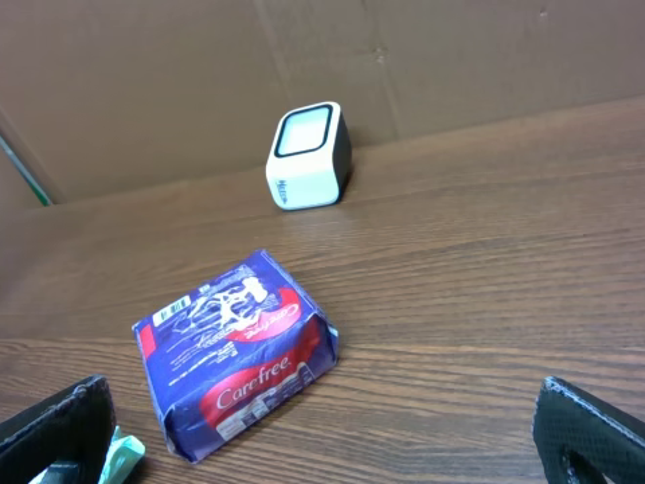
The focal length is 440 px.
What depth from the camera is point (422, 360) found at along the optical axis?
30.4 cm

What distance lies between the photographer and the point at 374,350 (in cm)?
32.6

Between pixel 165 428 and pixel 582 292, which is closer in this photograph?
pixel 165 428

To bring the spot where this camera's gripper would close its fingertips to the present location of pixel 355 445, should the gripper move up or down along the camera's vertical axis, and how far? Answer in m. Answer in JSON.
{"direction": "down", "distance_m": 0.091}

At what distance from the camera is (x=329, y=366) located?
0.32 metres

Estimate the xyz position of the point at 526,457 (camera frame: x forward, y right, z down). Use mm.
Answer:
(231, 109, 115)

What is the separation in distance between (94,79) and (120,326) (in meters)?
0.50

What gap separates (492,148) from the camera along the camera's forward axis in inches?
20.34

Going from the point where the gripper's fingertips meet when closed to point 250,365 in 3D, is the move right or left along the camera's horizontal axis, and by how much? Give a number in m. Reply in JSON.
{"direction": "left", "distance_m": 0.046}

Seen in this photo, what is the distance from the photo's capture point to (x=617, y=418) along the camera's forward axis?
0.07 meters

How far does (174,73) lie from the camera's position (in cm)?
69.3

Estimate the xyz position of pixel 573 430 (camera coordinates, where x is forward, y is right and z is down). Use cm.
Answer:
(8.0, 4.7, 3.5)

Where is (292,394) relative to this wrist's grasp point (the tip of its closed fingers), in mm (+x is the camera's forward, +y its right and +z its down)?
(221, -21, 76)

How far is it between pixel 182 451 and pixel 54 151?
0.84 m

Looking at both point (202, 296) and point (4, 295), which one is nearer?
point (202, 296)

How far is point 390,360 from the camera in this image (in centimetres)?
31.3

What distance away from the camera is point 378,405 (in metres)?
0.29

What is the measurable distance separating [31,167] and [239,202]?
63.2 cm

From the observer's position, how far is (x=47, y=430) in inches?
2.87

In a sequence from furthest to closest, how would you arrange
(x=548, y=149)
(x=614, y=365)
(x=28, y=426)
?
(x=548, y=149)
(x=614, y=365)
(x=28, y=426)

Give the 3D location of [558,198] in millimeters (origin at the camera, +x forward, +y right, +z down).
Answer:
(402, 219, -41)

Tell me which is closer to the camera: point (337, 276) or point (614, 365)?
point (614, 365)

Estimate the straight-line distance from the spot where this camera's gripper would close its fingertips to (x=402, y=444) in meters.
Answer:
0.19

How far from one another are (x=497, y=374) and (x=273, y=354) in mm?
145

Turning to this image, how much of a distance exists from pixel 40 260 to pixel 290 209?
45.7 cm

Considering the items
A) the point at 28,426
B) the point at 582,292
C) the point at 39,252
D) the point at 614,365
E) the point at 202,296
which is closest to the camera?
the point at 28,426

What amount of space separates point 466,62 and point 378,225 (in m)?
0.26
